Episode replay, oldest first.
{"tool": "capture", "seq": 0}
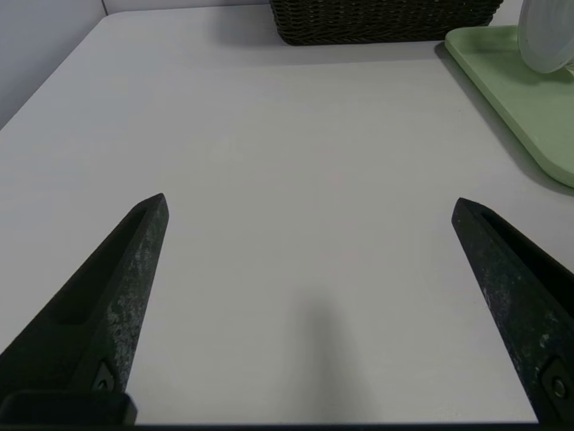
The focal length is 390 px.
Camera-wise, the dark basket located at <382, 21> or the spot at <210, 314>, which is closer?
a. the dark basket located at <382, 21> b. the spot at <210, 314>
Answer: b.
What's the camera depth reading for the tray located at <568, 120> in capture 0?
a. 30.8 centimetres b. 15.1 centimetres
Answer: a.
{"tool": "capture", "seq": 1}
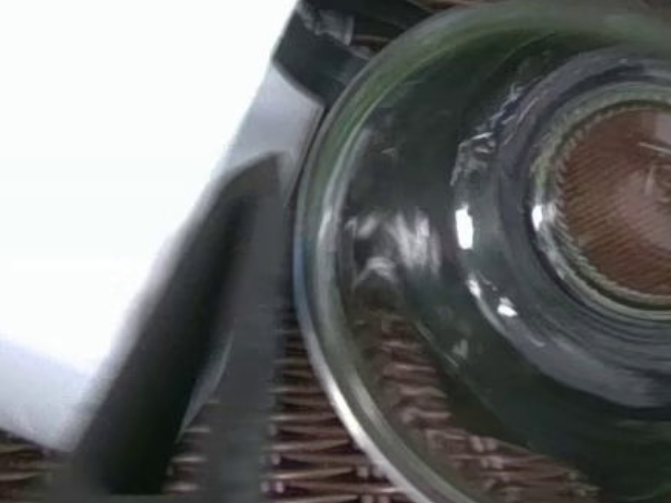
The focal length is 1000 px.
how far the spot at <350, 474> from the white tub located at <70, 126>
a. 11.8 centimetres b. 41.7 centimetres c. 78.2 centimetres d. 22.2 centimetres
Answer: a.
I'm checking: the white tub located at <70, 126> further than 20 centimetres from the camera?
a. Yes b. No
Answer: b.
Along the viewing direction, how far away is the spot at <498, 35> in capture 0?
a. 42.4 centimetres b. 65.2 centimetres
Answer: a.
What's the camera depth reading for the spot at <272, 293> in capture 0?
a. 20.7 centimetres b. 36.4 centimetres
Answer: a.
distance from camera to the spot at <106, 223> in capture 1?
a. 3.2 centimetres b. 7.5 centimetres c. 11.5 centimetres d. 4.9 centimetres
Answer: c.
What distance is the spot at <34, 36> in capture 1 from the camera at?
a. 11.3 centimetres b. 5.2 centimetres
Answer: a.
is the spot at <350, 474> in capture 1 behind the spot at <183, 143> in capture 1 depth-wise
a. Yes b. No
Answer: a.
